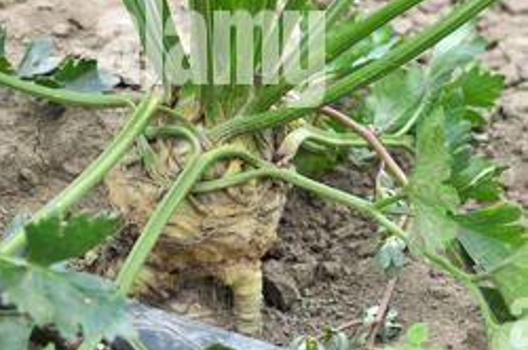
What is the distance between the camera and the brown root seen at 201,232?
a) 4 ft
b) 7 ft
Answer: a) 4 ft
